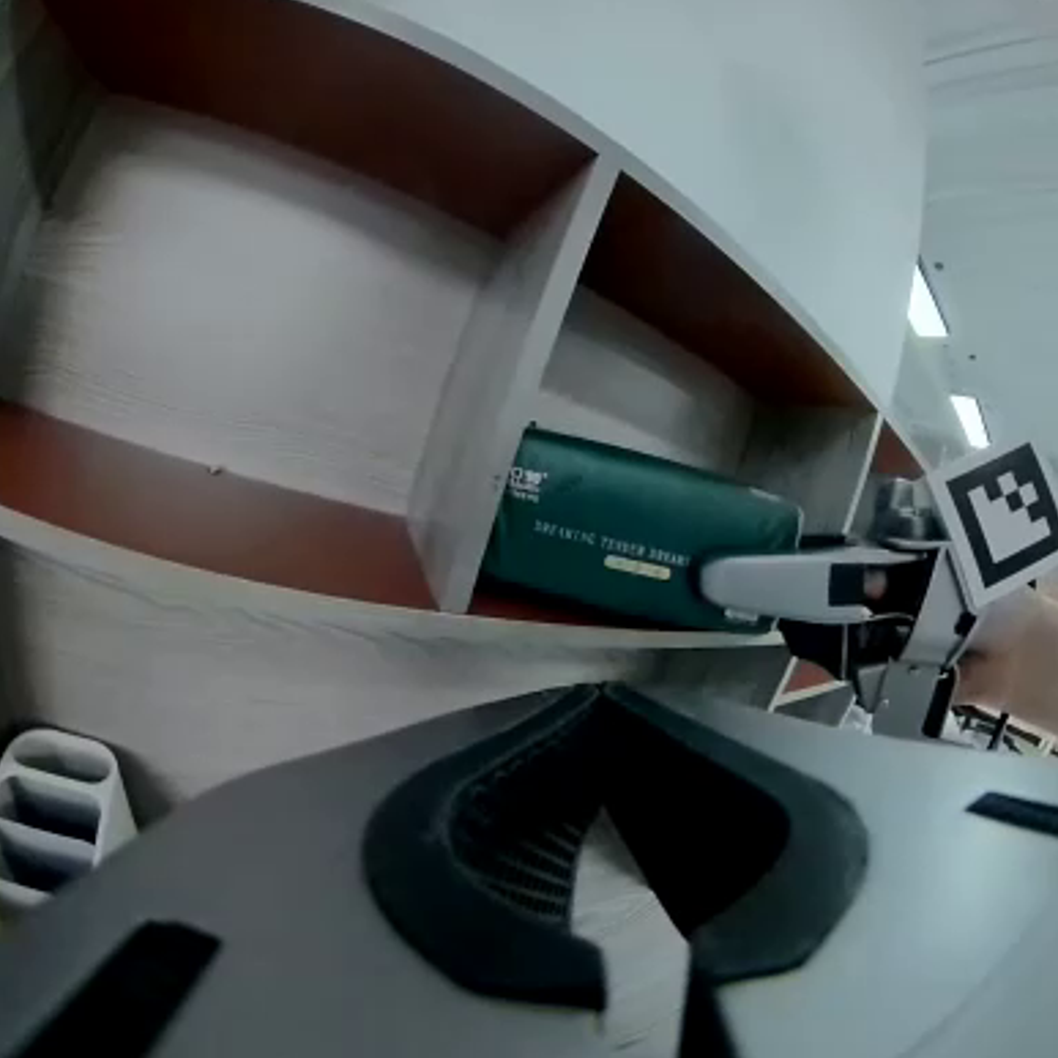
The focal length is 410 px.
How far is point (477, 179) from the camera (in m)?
0.186
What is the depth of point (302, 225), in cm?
19.1
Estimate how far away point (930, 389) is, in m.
2.635
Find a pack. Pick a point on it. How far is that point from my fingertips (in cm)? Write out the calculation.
Where the fingertips would meet: at (614, 679), depth: about 11.0 cm
Pack: at (621, 531), depth: about 19.1 cm
Forward = object depth - fingertip depth = 19.1 - 11.0 = 8.1 cm
Right of the fingertips: about 0.9 cm
Down from the fingertips: about -3.4 cm
Straight-line distance = sqrt(forward^2 + right^2 + down^2) = sqrt(8.1^2 + 0.9^2 + (-3.4)^2) = 8.8 cm
